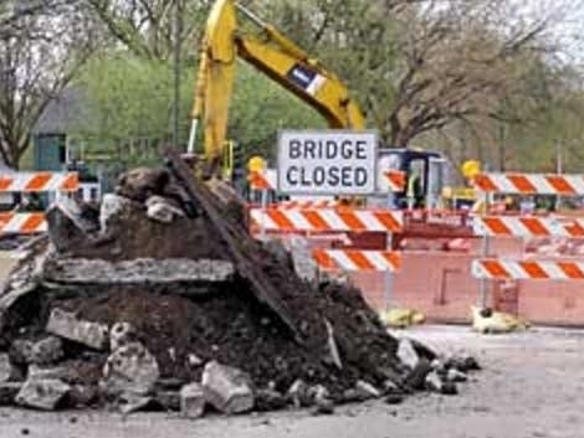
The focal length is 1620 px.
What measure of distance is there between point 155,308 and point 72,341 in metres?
0.72

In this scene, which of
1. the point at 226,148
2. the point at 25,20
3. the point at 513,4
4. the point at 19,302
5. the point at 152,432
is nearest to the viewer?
the point at 152,432

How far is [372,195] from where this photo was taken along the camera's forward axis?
19.1 m

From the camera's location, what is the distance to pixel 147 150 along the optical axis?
6000 cm

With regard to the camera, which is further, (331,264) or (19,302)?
(331,264)

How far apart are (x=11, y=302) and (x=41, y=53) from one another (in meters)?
49.2

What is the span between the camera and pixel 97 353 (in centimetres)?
1269

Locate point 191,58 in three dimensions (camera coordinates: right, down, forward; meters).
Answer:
(-3.73, -5.97, 60.20)

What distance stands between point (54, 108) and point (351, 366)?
6600 centimetres

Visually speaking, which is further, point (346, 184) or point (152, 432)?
point (346, 184)

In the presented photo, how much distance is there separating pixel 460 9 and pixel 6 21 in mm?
18507

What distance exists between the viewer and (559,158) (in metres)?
65.3

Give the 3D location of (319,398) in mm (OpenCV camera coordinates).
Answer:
(211, 1359, 12196)

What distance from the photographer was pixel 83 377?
1247cm

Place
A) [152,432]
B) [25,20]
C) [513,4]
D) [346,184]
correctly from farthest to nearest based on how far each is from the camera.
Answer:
[513,4]
[25,20]
[346,184]
[152,432]

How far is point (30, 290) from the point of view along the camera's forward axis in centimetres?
1339

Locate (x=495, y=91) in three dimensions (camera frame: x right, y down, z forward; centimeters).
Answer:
(741, -467, 5905)

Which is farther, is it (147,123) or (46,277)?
(147,123)

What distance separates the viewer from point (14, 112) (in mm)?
66433

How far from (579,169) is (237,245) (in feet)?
183

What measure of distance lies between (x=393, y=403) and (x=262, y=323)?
1.34 meters

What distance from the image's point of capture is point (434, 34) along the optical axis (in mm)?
57879

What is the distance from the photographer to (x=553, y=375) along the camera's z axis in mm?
14866
